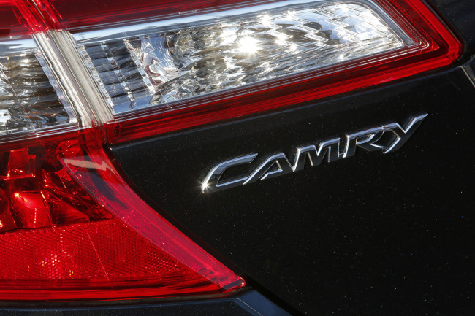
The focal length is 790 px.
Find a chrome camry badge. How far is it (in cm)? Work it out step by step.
Location: (313, 155)
Edge pixels: (203, 183), (427, 115)
Apparent size = √((427 - 203)² + (183 - 115)²) = 234 px
Real size ≈ 16.5 cm
Distance = focal length × real size / apparent size = 790 × 16.5 / 234 = 55.7 cm
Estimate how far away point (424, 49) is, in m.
0.569
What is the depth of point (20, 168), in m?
0.519
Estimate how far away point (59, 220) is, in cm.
53.4
